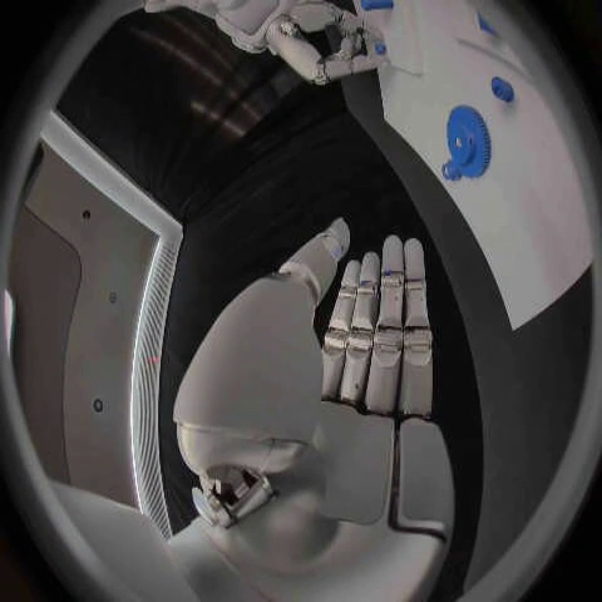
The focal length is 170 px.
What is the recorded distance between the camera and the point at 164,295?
1173mm
